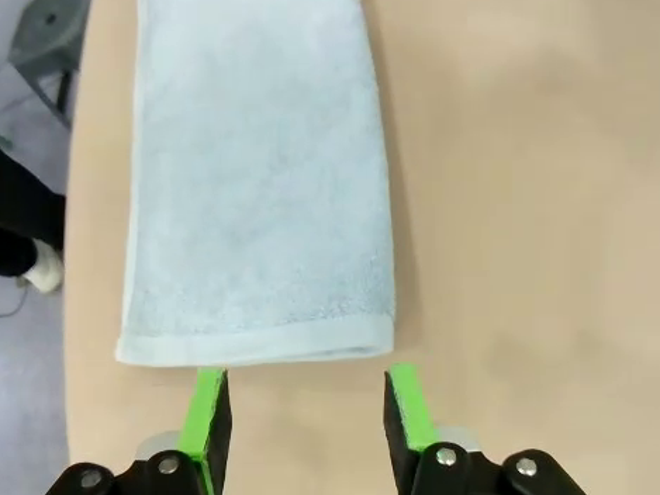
Judge whether point 10,483 lies more than 300 centimetres away from the camera. no
Is point 161,331 or point 170,101 the nearer one? Going with point 161,331.
Find the difference in distance from the camera, point 35,227 versus point 534,353. Looks like 80.3 centimetres.
Distance of point 114,357 from the lens? Roughly 32.1 centimetres from the viewpoint.
If I'm looking through this camera, how far away is point 631,117? Its depth is about 30.3 centimetres.
Calculate the distance from point 10,483 to point 35,227. Roughly 84.1 centimetres in a straight line.
